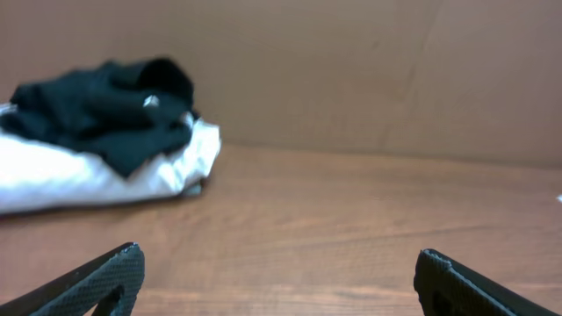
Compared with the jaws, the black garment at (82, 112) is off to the left.
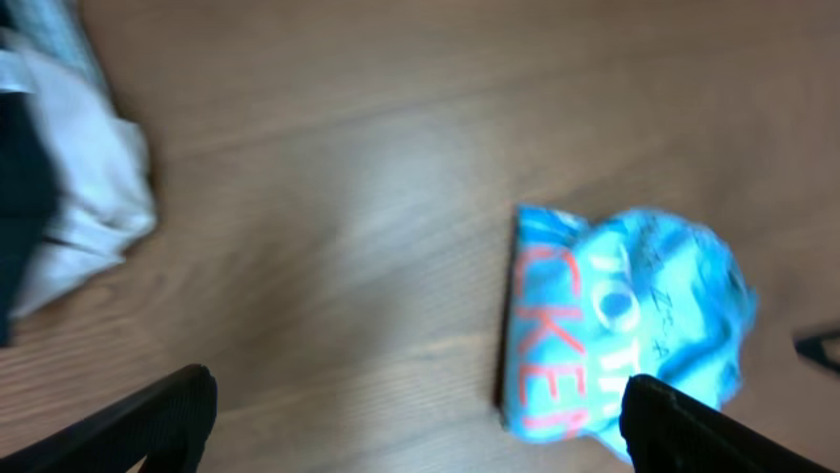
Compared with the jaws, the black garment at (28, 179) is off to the left.
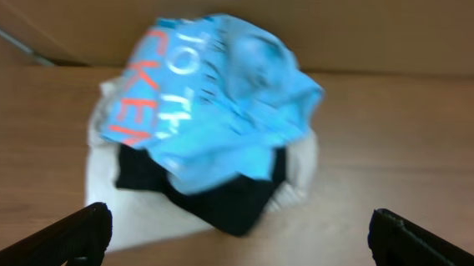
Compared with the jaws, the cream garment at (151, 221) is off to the left.
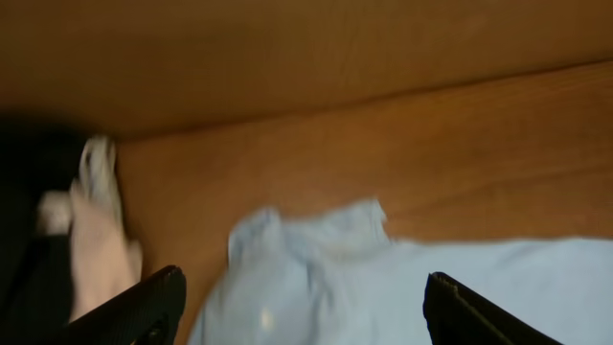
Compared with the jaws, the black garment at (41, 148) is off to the left.
